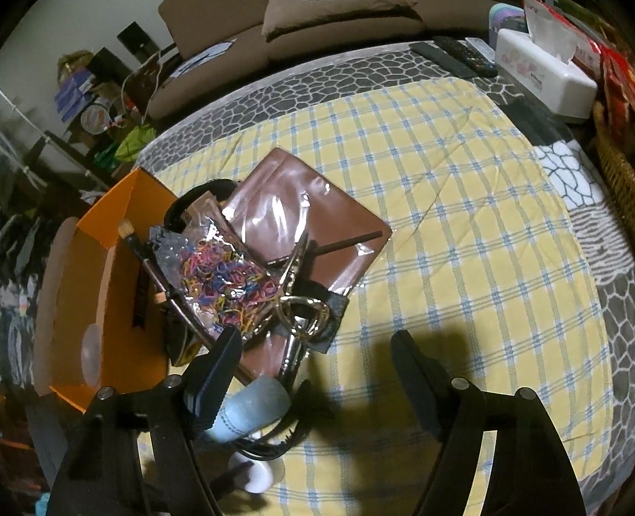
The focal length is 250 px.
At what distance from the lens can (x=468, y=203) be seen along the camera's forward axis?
208 millimetres

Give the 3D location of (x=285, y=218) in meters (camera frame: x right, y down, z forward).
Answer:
(-0.027, -0.034, 0.217)

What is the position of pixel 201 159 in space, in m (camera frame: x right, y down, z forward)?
(-0.193, -0.166, 0.372)

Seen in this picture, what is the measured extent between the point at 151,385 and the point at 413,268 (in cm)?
28.7

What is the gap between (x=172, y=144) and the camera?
0.459 metres

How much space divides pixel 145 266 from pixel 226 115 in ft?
1.189

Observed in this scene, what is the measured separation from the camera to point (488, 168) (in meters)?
0.214

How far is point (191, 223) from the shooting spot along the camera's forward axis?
230 mm

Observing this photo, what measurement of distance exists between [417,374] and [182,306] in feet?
0.643

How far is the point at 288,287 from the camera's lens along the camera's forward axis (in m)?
0.182

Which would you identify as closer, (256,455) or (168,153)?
(256,455)

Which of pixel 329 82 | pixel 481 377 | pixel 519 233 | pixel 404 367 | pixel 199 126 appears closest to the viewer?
pixel 404 367

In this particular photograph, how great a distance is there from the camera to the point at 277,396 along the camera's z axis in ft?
0.523

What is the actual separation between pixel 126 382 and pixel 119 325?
57mm

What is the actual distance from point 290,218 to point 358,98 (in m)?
0.239

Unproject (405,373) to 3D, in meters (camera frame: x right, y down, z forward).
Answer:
(0.032, 0.041, 0.081)

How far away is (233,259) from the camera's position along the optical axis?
6.72 inches

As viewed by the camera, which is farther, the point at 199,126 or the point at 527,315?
the point at 199,126

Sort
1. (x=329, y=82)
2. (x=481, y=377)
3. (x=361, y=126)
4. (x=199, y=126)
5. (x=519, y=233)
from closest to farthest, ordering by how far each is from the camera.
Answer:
(x=481, y=377), (x=519, y=233), (x=361, y=126), (x=329, y=82), (x=199, y=126)

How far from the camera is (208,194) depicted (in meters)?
0.219

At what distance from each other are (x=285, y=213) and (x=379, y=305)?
0.364ft

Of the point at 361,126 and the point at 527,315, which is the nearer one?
the point at 527,315

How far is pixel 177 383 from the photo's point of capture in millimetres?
68
